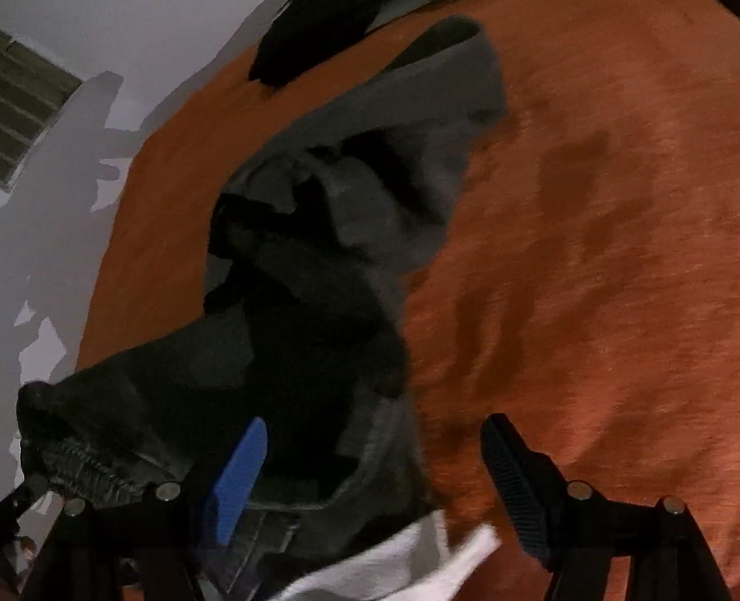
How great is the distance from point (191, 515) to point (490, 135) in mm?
271

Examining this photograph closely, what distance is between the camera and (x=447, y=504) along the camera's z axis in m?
0.158

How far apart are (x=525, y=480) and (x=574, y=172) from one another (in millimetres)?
193

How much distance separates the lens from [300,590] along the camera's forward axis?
12.4 cm

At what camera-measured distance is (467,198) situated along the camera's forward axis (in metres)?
0.225

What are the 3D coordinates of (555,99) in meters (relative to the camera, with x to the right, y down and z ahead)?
(0.139, -0.154, 0.212)

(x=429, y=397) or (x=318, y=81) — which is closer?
(x=429, y=397)

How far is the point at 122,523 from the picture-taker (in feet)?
0.182

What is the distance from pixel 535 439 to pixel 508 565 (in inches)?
2.54

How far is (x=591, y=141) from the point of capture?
0.188 metres

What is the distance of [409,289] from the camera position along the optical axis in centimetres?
22.1

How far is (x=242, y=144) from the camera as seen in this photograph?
0.460 meters

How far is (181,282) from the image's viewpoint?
0.414 metres

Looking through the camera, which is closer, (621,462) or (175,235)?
(621,462)

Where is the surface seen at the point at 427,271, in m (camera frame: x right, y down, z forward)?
(0.036, -0.019, 0.221)

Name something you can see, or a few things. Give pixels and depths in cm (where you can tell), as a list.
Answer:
- garment (316, 292)
- orange bed cover (633, 279)
- white label (374, 592): 11.8 cm

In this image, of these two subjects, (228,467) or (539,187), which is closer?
(228,467)

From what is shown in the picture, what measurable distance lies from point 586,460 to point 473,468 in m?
0.057
